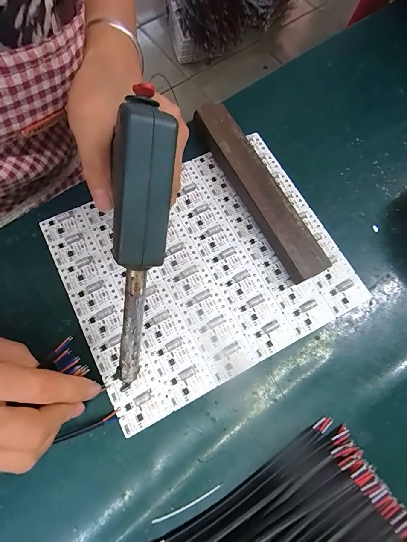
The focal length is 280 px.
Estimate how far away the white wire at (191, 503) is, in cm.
20.7
